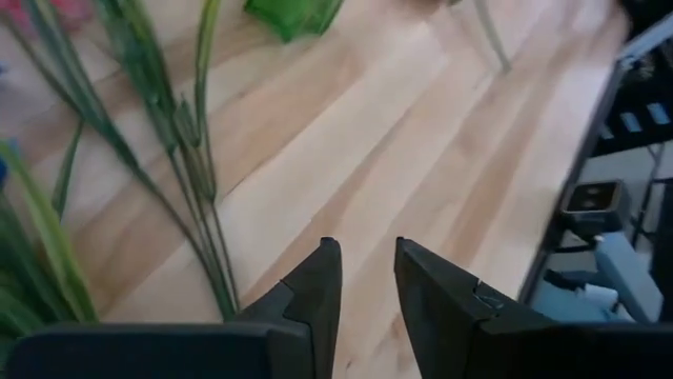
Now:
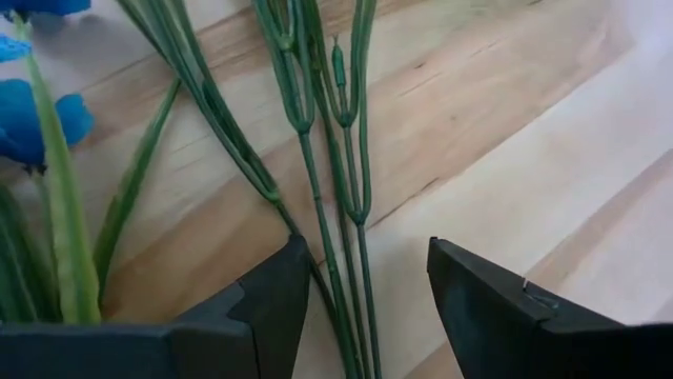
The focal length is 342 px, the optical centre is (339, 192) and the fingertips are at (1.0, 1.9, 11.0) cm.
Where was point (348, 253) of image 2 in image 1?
[206, 221]
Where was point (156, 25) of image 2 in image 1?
[69, 84]
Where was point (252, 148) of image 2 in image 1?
[138, 161]
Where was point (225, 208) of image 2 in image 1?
[130, 199]
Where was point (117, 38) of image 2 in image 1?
[27, 97]
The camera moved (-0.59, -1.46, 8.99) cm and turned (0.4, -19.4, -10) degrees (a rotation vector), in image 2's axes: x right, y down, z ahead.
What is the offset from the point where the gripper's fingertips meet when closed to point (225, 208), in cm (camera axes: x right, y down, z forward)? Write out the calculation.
In image 1: (130, 199)
Lens distortion: small
Corrected for the turn = (130, 199) rotated by (-0.4, 19.4, 10) degrees = (267, 178)
Parallax in x = 267 - 225 = 42 px
Pixels from centre = 267 - 339 = -72 px
Depth = (focal length * move right - pixels from centre * move ahead) / parallax = (342 * (-0.59) - (-72) * 8.99) / 42 = (-201.78 - (-647.28)) / 42 = 445.5 / 42 = 10.6 cm
Right of the camera = (x - centre x) * depth / focal length = (225 - 339) * 10.6 / 342 = -3.5 cm
Down from the camera = (y - centre y) * depth / focal length = (208 - 192) * 10.6 / 342 = 0.5 cm
Offset = (right, down, depth) - fingertips = (-3.5, 0.5, 10.6) - (1.0, 1.9, 11.0) = (-4.5, -1.4, -0.4) cm
Would closing now pinch that exact spot? maybe
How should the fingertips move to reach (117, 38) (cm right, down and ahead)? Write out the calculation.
In image 1: (27, 97)
Lens distortion: small
Corrected for the turn = (27, 97) rotated by (-0.4, 19.4, 10) degrees = (209, 84)
Parallax in x = 209 - 117 = 92 px
Pixels from centre = 209 - 339 = -130 px
Depth = (focal length * move right - pixels from centre * move ahead) / parallax = (342 * (-0.59) - (-130) * 8.99) / 92 = (-201.78 - (-1168.7)) / 92 = 966.92 / 92 = 10.5 cm
Right of the camera = (x - centre x) * depth / focal length = (117 - 339) * 10.5 / 342 = -6.8 cm
Down from the camera = (y - centre y) * depth / focal length = (38 - 192) * 10.5 / 342 = -4.7 cm
Offset = (right, down, depth) - fingertips = (-6.8, -4.7, 10.5) - (1.0, 1.9, 11.0) = (-7.8, -6.6, -0.5) cm
Would closing now pinch that exact spot? no
